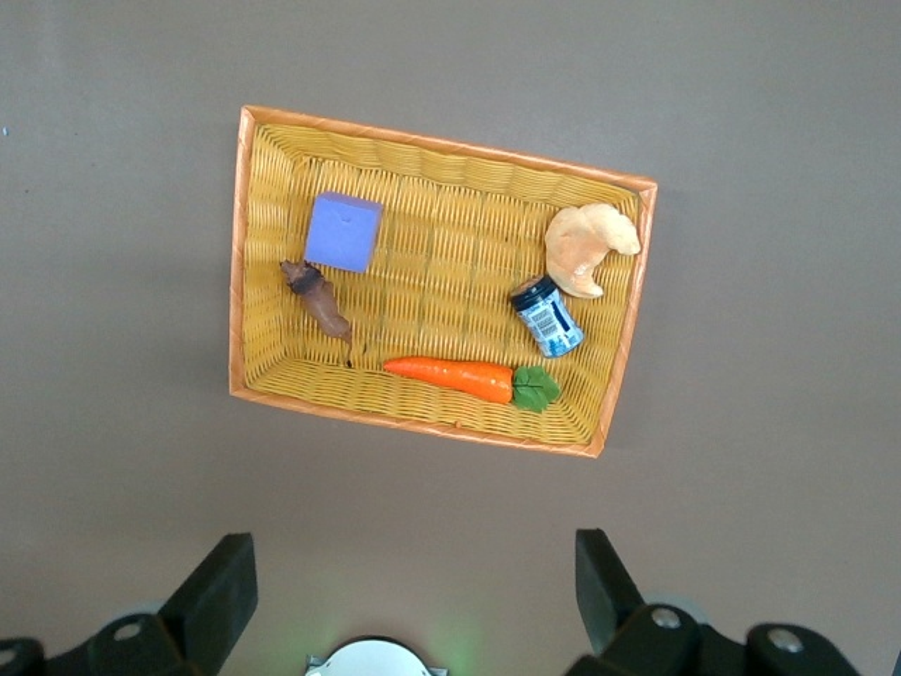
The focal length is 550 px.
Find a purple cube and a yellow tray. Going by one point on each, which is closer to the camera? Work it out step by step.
Purple cube: pixel (345, 221), depth ≈ 50.9 cm
Yellow tray: pixel (468, 214), depth ≈ 56.1 cm
Comparison: 50.9 < 56.1
Closer to the camera: purple cube
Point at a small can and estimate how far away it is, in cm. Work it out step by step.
Location: (537, 302)
Edge pixels: (526, 281), (568, 352)
Size in the image = sqrt((568 - 526)^2 + (352 - 281)^2) = 82 px
Physical size ≈ 8.2 cm
Distance = focal length * physical size / size in the image = 550 * 8.2 / 82 = 55.0 cm
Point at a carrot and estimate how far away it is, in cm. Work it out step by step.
Location: (489, 380)
Edge pixels: (387, 361), (511, 386)
Size in the image = sqrt((511 - 387)^2 + (386 - 361)^2) = 126 px
Physical size ≈ 13.7 cm
Distance = focal length * physical size / size in the image = 550 * 13.7 / 126 = 59.8 cm
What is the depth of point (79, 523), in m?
0.64
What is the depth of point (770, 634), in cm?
9.7
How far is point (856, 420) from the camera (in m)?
0.61
